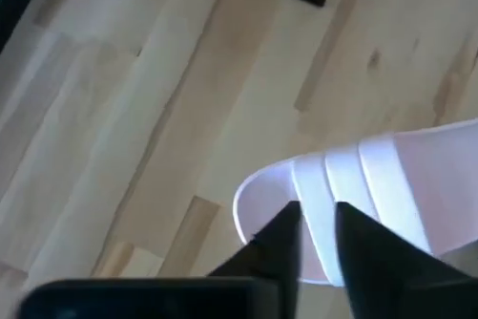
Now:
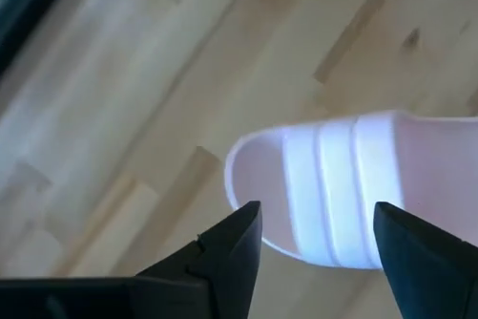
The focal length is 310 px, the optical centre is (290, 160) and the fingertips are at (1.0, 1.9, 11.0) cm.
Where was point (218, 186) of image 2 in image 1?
[223, 230]
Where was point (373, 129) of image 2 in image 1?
[378, 152]
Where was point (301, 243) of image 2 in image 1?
[323, 265]
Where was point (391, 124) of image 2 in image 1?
[393, 145]
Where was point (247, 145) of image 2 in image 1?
[252, 183]
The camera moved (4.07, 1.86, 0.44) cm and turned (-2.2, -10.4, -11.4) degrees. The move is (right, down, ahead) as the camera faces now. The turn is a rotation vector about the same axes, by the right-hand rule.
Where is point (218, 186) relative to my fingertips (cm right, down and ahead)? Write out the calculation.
Same point in image 1: (223, 230)
Lens distortion: small
Corrected for the turn = (223, 230) rotated by (2.2, 10.4, 11.4) degrees = (269, 207)
Parallax in x = 269 − 218 = 51 px
Pixels from centre = 269 − 290 = -21 px
Depth = (focal length × move right − pixels from centre × move ahead) ÷ parallax = (310 × 4.07 − (-21) × 0.44) ÷ 51 = (1261.7 − (-9.24)) ÷ 51 = 1270.94 ÷ 51 = 24.9 cm
Right of the camera = (x − centre x) × depth ÷ focal length = (218 − 290) × 24.9 ÷ 310 = -5.8 cm
Down from the camera = (y − centre y) × depth ÷ focal length = (186 − 160) × 24.9 ÷ 310 = 2.1 cm
Offset = (right, down, depth) − fingertips = (-5.8, 2.1, 24.9) − (1.0, 1.9, 11.0) = (-6.8, 0.2, 13.9) cm
Would closing now pinch that exact spot? no
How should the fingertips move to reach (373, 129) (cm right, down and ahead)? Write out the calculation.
Same point in image 1: (378, 152)
Lens distortion: small
Corrected for the turn = (378, 152) rotated by (2.2, 10.4, 11.4) degrees = (444, 164)
Parallax in x = 444 − 373 = 71 px
Pixels from centre = 444 − 290 = 154 px
Depth = (focal length × move right − pixels from centre × move ahead) ÷ parallax = (310 × 4.07 − 154 × 0.44) ÷ 71 = (1261.7 − 67.76) ÷ 71 = 1193.94 ÷ 71 = 16.8 cm
Right of the camera = (x − centre x) × depth ÷ focal length = (373 − 290) × 16.8 ÷ 310 = 4.5 cm
Down from the camera = (y − centre y) × depth ÷ focal length = (129 − 160) × 16.8 ÷ 310 = -1.7 cm
Offset = (right, down, depth) − fingertips = (4.5, -1.7, 16.8) − (1.0, 1.9, 11.0) = (3.5, -3.6, 5.8) cm
Would closing now pinch that exact spot? no
